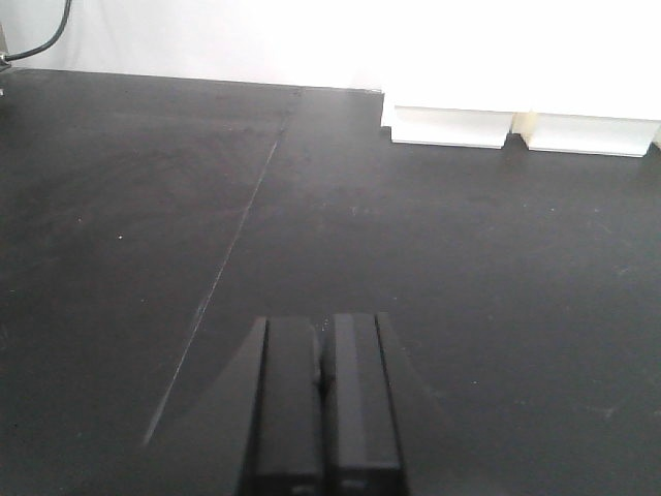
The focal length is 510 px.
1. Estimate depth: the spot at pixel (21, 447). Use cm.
25.9 cm
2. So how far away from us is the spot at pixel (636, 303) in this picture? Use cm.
37.1 cm
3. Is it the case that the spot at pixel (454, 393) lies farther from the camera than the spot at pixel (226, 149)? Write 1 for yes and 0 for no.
0
